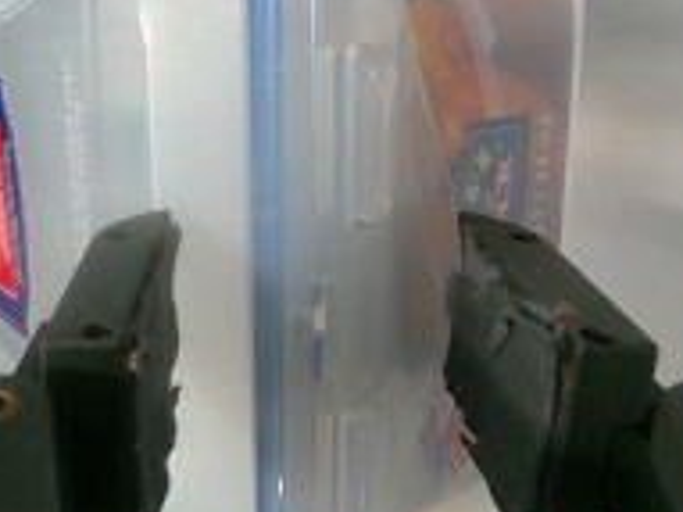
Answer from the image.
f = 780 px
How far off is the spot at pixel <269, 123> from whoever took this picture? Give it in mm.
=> 81
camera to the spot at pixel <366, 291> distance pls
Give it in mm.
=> 91
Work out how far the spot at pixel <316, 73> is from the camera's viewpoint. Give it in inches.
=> 3.2
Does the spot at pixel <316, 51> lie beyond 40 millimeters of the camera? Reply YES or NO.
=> YES
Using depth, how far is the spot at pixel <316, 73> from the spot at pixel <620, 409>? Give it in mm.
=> 43
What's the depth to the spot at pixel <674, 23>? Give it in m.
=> 0.194
